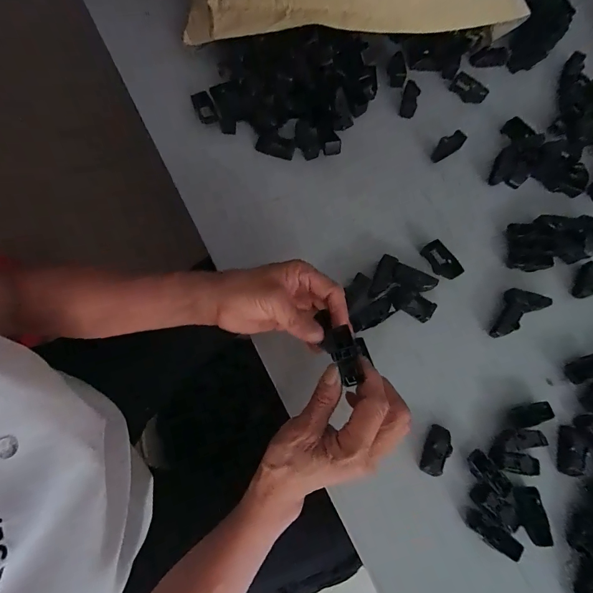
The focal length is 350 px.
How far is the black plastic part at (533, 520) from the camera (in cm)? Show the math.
Endpoints: (522, 486), (542, 547)
Real size: about 5.9 cm
Size in the image = sqrt((542 - 522)^2 + (547 - 486)^2) = 64 px
Depth = focal length * real size / size in the image = 350 * 5.9 / 64 = 32.3 cm
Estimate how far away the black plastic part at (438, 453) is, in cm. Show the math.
Endpoints: (445, 427), (425, 473)
Real size: about 4.9 cm
Size in the image = sqrt((445 - 425)^2 + (473 - 427)^2) = 50 px
Depth = focal length * real size / size in the image = 350 * 4.9 / 50 = 34.3 cm
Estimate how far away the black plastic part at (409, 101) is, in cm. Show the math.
Endpoints: (414, 81), (405, 118)
Real size: about 5.3 cm
Size in the image = sqrt((414 - 405)^2 + (118 - 81)^2) = 38 px
Depth = focal length * real size / size in the image = 350 * 5.3 / 38 = 48.8 cm
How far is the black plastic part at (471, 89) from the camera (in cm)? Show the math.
Endpoints: (453, 77), (483, 101)
Real size: about 5.3 cm
Size in the image = sqrt((483 - 453)^2 + (101 - 77)^2) = 38 px
Depth = focal length * real size / size in the image = 350 * 5.3 / 38 = 48.8 cm
